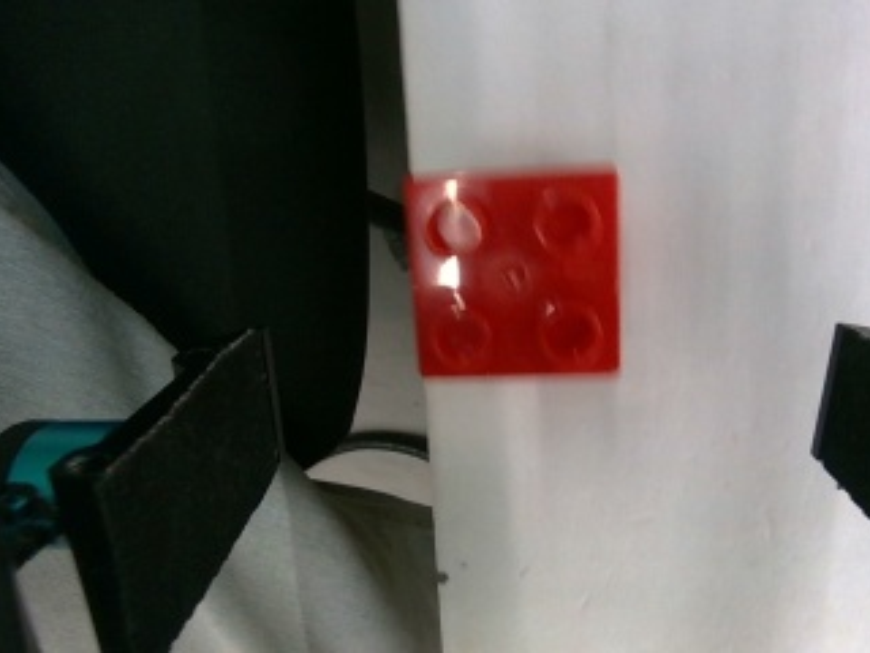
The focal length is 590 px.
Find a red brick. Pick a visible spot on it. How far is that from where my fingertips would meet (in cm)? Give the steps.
Where the fingertips would meet: at (529, 360), depth: about 11.2 cm
Red brick: at (515, 273), depth: about 8.8 cm
Forward = object depth - fingertip depth = 8.8 - 11.2 = -2.4 cm
Right of the fingertips: about -0.4 cm
Down from the fingertips: about -1.4 cm
Straight-line distance = sqrt(forward^2 + right^2 + down^2) = sqrt((-2.4)^2 + (-0.4)^2 + (-1.4)^2) = 2.8 cm
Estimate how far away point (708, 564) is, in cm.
13.9
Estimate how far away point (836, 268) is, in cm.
12.5
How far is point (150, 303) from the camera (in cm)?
23.1
